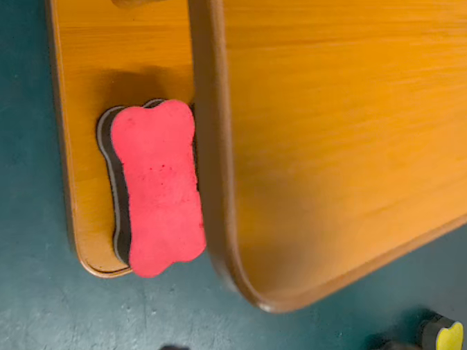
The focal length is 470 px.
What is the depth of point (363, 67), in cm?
11.0
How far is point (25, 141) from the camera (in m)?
0.194
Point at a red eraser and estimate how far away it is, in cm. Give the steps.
Position in the image: (153, 132)
Edge pixels: (147, 106), (162, 271)
Size in the image = √((162 - 147)² + (271 - 106)²) = 166 px
True size ≈ 6.8 cm
Distance = focal length × true size / size in the image = 470 × 6.8 / 166 = 19.3 cm
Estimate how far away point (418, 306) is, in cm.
37.6
